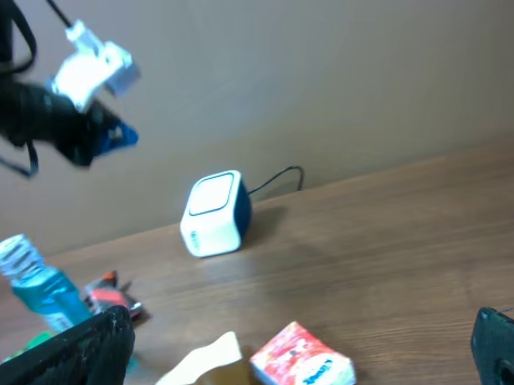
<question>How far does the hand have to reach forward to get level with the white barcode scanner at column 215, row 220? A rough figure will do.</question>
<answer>about 38 centimeters</answer>
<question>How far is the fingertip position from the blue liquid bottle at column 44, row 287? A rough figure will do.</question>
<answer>about 34 centimeters</answer>
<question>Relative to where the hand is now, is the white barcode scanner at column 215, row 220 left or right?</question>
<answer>left</answer>
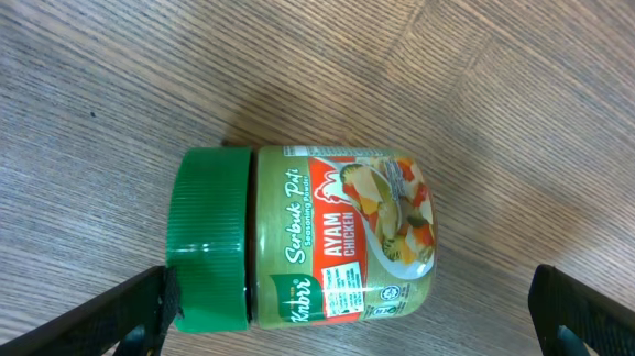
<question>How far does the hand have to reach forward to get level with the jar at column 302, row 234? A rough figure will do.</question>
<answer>about 2 centimeters</answer>
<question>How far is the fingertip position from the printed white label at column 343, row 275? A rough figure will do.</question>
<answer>about 2 centimeters</answer>
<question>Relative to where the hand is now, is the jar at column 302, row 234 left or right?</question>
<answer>left</answer>
